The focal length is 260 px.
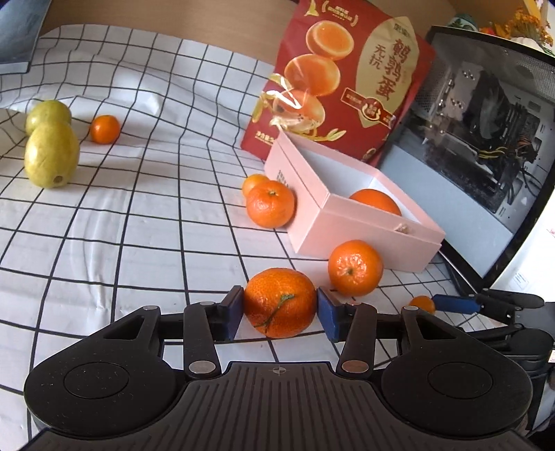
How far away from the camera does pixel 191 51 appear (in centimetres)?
34.7

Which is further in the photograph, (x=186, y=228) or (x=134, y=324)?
(x=186, y=228)

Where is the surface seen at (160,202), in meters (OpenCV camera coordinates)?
(-0.110, -0.026, 0.225)

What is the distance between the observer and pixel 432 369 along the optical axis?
54mm

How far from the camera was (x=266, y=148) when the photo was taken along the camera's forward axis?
42.4 centimetres

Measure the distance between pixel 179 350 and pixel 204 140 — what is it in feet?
1.14

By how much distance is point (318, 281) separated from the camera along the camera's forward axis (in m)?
0.22

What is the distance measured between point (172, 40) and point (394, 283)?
0.49 meters

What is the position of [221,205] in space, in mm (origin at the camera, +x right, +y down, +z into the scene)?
(-57, -24, 262)

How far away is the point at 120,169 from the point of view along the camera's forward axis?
241 millimetres

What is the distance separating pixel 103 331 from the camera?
0.07 metres

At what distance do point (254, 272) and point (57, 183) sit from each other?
0.636 ft

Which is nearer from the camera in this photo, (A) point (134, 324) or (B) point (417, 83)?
(A) point (134, 324)

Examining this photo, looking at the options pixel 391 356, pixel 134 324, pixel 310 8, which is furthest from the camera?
pixel 310 8

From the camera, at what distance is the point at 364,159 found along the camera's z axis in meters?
0.44

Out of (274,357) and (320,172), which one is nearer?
(274,357)

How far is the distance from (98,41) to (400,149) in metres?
0.60

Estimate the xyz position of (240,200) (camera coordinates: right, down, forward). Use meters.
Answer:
(-0.041, -0.033, 0.287)

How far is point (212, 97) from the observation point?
16.07 inches

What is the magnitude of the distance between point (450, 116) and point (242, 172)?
0.38 meters

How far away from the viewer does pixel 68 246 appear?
0.455 ft

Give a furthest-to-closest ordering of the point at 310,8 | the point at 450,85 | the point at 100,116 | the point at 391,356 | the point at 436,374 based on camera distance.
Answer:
the point at 450,85 > the point at 310,8 > the point at 100,116 > the point at 391,356 > the point at 436,374

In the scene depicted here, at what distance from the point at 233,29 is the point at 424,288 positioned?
0.50 meters
